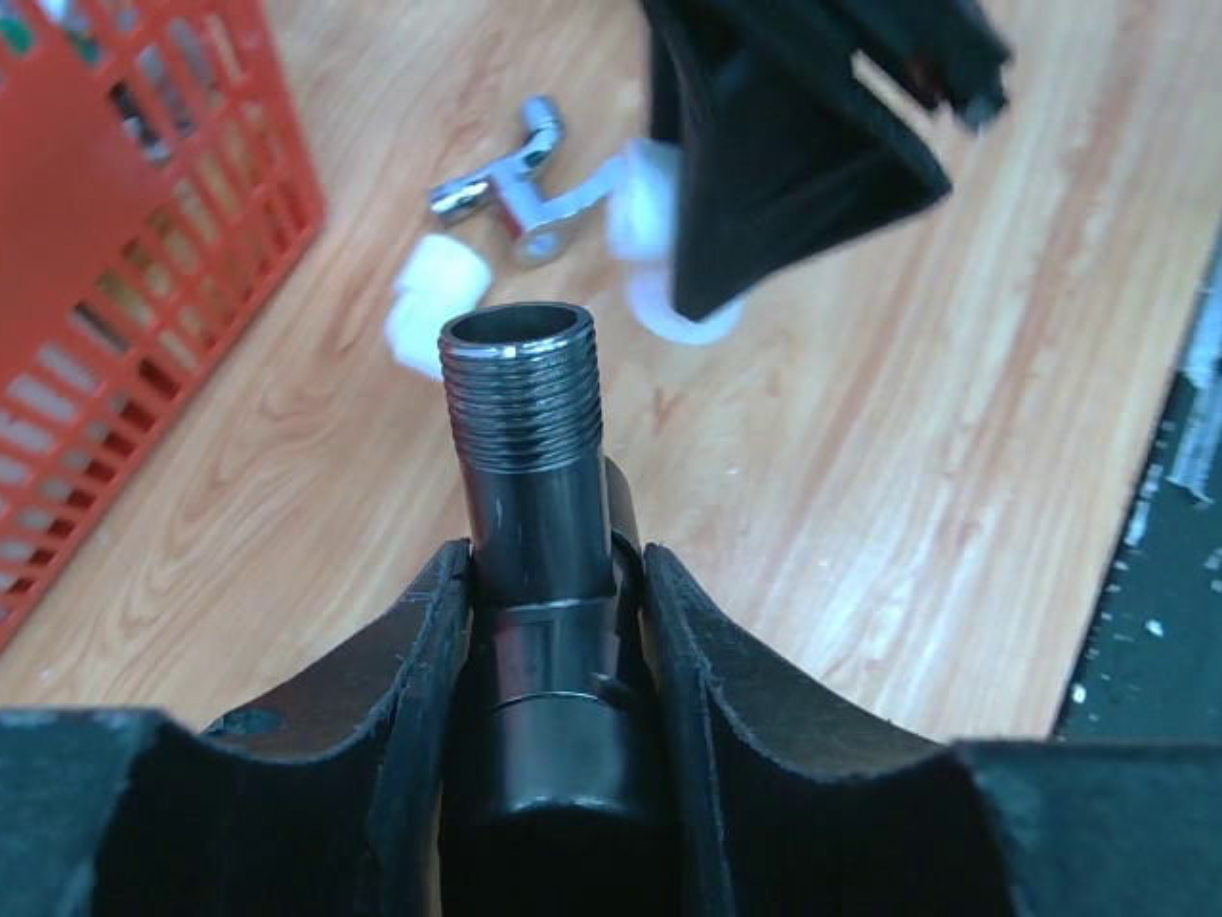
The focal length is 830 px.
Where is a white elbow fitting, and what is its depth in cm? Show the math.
Position in the image: (442, 281)
Edges: (399, 362), (463, 245)
Apparent size = √((463 − 399)² + (362 − 245)²) = 133 px
Actual size ≈ 6.0 cm
Distance = focal length × actual size ÷ apparent size = 830 × 6.0 ÷ 133 = 37.4 cm
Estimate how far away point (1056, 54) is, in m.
0.427
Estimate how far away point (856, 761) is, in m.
0.063
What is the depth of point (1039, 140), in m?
0.413
